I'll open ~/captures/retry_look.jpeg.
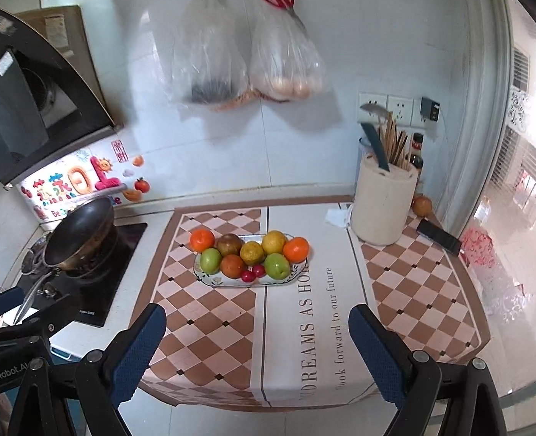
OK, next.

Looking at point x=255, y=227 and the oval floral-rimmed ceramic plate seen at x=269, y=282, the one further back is point x=255, y=227.
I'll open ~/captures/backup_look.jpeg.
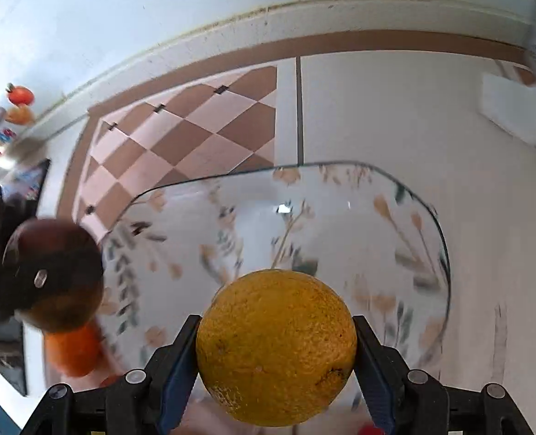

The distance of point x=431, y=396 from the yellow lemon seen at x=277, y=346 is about 2 inches.
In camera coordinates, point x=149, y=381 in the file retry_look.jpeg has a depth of 15 inches.
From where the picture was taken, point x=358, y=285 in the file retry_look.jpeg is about 20 inches away.
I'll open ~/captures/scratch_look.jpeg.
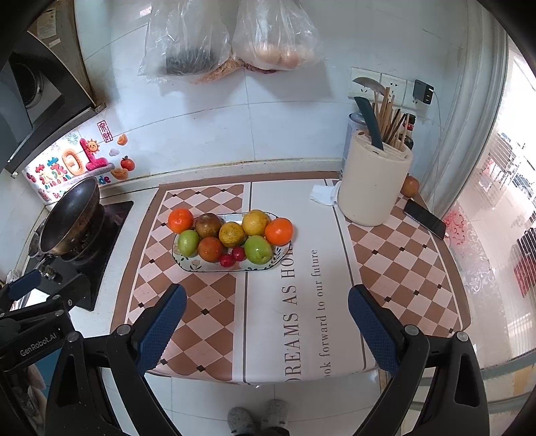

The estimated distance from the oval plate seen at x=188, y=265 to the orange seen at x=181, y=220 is 4 inches.
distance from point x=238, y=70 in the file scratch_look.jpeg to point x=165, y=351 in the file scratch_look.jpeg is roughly 26 inches
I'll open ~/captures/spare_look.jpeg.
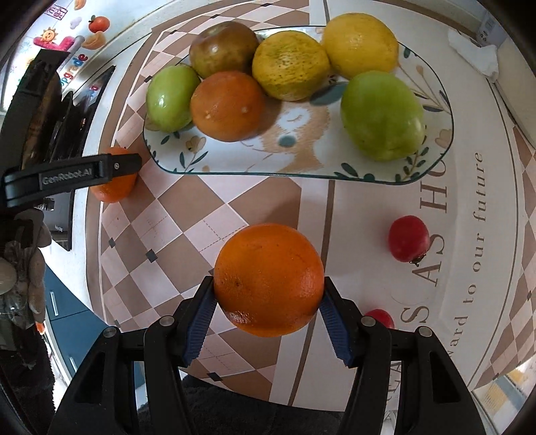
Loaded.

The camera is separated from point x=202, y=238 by 7 inches.
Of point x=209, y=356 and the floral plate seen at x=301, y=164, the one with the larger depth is point x=209, y=356.
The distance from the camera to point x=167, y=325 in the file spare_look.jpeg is 3 inches.
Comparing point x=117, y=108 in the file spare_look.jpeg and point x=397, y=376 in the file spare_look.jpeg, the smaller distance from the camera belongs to point x=397, y=376 in the file spare_look.jpeg.
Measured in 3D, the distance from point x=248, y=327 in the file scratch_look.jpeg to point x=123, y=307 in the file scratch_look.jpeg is 13 inches.
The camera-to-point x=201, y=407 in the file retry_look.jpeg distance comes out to 34 inches.
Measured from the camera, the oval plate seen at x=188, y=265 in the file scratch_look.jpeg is 17 inches away.
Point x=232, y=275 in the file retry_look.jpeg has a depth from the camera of 20 inches.
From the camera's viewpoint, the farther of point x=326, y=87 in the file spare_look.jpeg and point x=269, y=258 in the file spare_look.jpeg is point x=326, y=87 in the file spare_look.jpeg.
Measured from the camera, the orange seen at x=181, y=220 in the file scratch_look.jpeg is 18 inches away.
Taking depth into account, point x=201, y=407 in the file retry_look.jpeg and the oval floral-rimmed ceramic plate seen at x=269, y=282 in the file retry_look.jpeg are 37 inches apart.
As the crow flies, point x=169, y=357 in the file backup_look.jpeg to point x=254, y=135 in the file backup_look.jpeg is 8 inches.
